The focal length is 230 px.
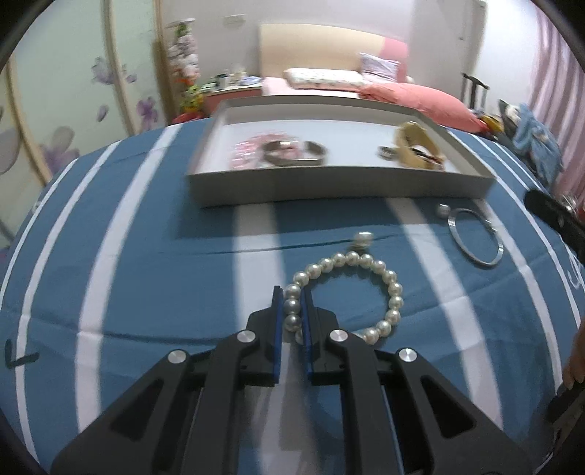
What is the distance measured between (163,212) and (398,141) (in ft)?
0.857

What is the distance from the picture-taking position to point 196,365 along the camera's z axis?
6.6 centimetres

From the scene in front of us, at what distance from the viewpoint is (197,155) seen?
0.561ft

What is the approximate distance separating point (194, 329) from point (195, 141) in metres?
0.240

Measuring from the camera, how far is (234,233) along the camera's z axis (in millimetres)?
159

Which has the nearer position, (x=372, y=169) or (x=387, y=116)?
(x=372, y=169)

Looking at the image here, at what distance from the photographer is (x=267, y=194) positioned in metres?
0.172

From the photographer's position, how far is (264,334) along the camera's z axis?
0.273 ft

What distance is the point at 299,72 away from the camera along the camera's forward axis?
1.457 meters

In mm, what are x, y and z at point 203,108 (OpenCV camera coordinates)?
(-755, -1113, 1587)

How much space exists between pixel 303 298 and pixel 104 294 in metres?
0.146

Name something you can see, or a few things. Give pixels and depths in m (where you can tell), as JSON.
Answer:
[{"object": "silver bangle", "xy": [475, 235]}, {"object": "white pearl bracelet", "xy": [380, 277]}, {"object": "loose pearl earring", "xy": [363, 239], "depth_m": 0.146}, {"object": "small silver bead", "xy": [443, 210], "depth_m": 0.170}]

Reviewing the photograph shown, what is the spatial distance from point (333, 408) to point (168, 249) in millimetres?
149

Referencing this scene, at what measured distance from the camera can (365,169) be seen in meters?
0.159

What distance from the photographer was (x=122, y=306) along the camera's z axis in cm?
11.6

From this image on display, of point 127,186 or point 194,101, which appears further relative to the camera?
point 194,101

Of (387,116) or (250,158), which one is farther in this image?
(387,116)

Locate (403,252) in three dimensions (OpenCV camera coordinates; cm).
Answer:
(8.1, 1.0, 15.1)
